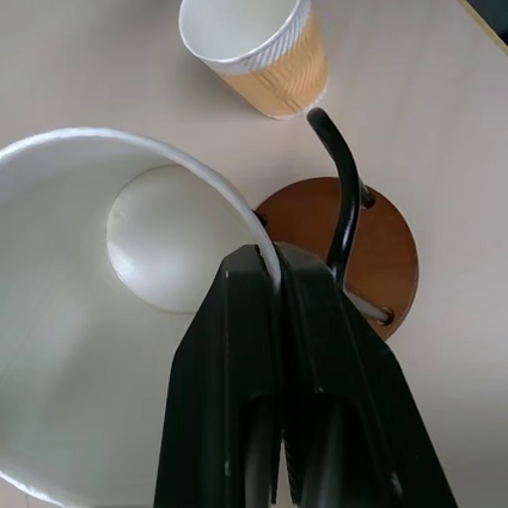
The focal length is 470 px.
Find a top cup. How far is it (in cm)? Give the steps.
Pixel: (246, 18)
Endpoints: (190, 50), (314, 17)
Size in pixels = sqrt((314 - 190)**2 + (50 - 17)**2) = 128 px
True size ~ 6.7 cm
Distance from the camera = focal length * true size / size in pixels = 470 * 6.7 / 128 = 24.6 cm
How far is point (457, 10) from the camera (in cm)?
28.2
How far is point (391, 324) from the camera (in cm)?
24.4
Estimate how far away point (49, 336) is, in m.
0.124
